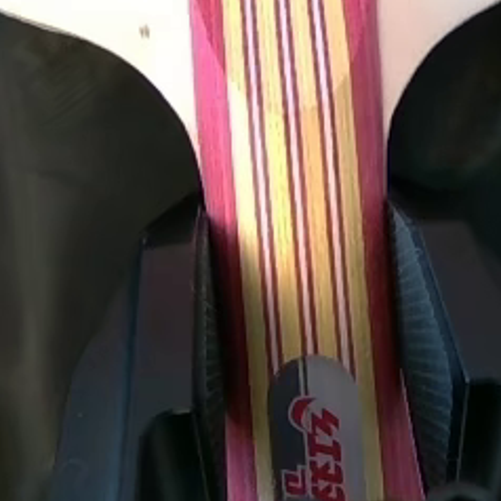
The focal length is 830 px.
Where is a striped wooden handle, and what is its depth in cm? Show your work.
Pixel: (281, 24)
Edge pixels: (213, 240), (383, 225)
Span in the image = sqrt((383 - 213)^2 + (240 - 225)^2) = 171 px
Physical span ≈ 2.3 cm
Depth = focal length * physical span / span in the image = 830 * 2.3 / 171 = 11.2 cm
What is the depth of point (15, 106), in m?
0.133
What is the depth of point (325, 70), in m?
0.109
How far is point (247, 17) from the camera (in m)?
0.109
